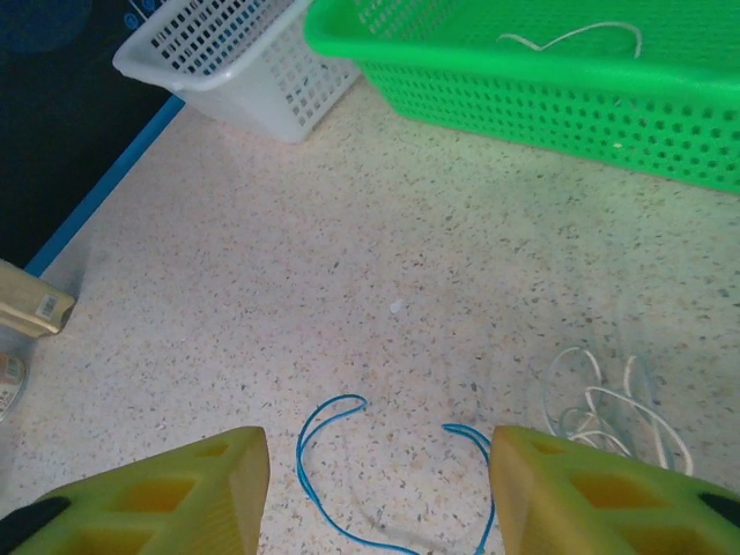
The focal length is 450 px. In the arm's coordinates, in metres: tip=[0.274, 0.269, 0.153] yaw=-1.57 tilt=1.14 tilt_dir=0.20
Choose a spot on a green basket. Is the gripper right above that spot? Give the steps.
Green basket: pixel (659, 115)
Where the gripper would land: (509, 535)
Offset right in the image: about 0.105 m
Offset up in the image: about 0.147 m
Image right, in the arm's axes = (cos(yaw), sin(yaw)) = (cos(-1.57), sin(-1.57)) = (0.001, -1.000)
Image up, in the arm's axes = (-sin(yaw), cos(yaw)) = (1.000, 0.001)
Move = offset right * image right + offset up * image up = 0.105 * (0.001, -1.000) + 0.147 * (1.000, 0.001) = (0.147, -0.105) m
New position = tip + move = (0.274, 0.269) + (0.147, -0.105) = (0.421, 0.164) m
Length of the move = sqrt(0.147^2 + (-0.105)^2) = 0.181 m
Lined up (within 0.02 m)? 0.181 >= 0.02, so no
